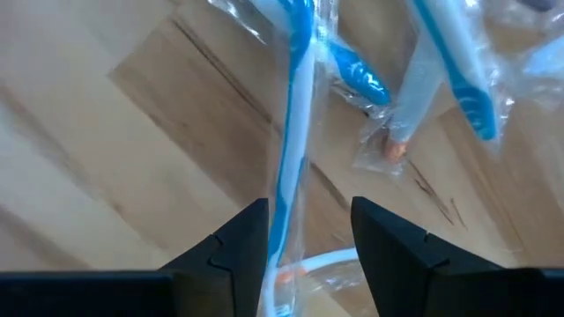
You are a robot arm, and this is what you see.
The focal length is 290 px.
From the viewpoint of this photo, the toothbrush at (439, 16) is 9.4 cm away.
In the wrist camera view, aligning the jaws with the toothbrush at (439, 16) takes a move of 3.9 cm to the right and 6.7 cm up.
